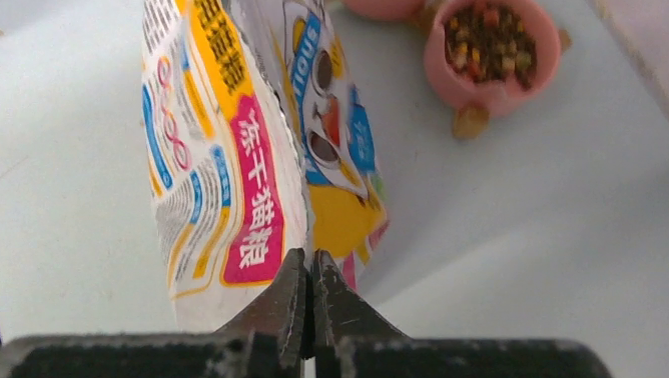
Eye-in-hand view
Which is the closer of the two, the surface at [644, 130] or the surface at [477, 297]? the surface at [477, 297]
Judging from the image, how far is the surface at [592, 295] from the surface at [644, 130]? ~0.199 m
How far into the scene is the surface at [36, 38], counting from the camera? ~0.446 m
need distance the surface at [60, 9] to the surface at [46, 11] ~0.015 m
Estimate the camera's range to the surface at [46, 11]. ~0.455 m
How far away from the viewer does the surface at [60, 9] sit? ~0.457 m
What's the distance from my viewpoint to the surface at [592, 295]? ~0.430 m
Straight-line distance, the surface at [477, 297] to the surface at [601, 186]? ~0.185 m
